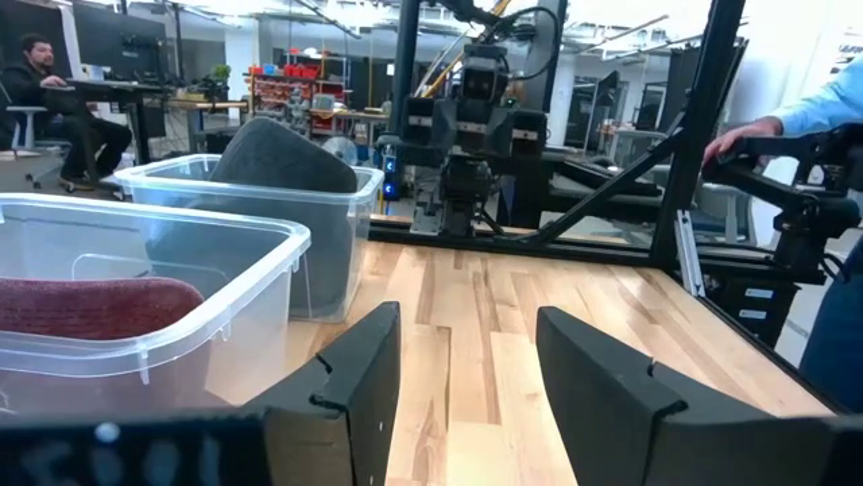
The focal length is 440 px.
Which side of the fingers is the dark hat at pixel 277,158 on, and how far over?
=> left by 18.5 cm
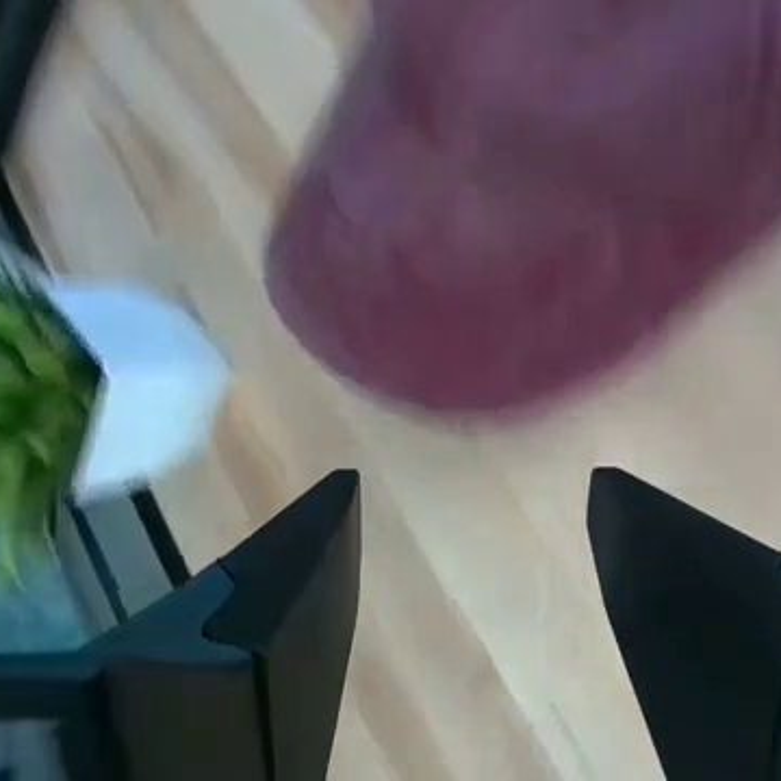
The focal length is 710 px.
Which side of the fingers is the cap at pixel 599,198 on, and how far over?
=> right by 4.1 cm
